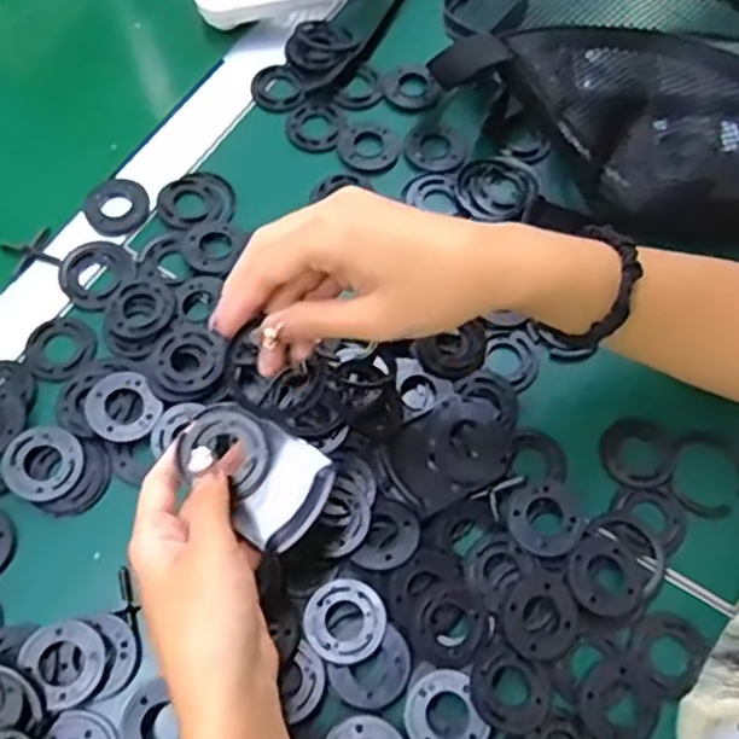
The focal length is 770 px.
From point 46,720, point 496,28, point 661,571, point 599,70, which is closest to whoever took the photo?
point 46,720

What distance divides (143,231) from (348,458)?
0.710ft

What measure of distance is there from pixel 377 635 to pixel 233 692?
0.351 ft

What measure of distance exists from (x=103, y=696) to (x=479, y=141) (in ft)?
1.430

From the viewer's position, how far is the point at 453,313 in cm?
35.2

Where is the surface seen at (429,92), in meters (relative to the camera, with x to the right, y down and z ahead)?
(0.045, -0.207, 0.577)

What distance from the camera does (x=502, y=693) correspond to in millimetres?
417

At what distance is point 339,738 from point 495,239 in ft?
0.863

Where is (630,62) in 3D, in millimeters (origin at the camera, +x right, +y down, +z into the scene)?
(168, -198, 496)

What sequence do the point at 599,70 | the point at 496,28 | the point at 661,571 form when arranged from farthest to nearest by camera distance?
the point at 496,28 → the point at 599,70 → the point at 661,571

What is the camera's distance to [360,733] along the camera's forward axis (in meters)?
0.395

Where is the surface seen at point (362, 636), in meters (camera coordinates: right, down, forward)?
(-0.004, 0.145, 0.418)

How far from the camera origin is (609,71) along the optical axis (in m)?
0.508

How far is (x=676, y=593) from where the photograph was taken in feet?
1.448

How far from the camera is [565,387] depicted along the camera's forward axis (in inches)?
19.50

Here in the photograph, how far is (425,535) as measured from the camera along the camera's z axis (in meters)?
0.446

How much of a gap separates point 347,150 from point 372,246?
247mm

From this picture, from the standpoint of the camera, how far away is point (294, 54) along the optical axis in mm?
585

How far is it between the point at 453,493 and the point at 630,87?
0.293 m

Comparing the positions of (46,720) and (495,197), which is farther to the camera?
(495,197)

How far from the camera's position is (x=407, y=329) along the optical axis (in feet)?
1.160

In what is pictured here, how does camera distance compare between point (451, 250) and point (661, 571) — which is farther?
point (661, 571)

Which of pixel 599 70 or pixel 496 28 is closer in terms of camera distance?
pixel 599 70
